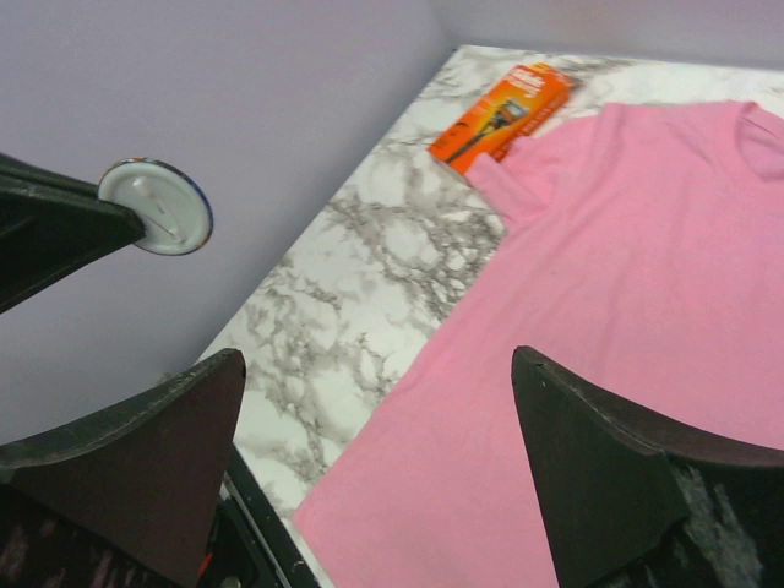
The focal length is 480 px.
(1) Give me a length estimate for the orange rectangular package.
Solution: 19.5 cm
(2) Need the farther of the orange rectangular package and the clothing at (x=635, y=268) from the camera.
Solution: The orange rectangular package
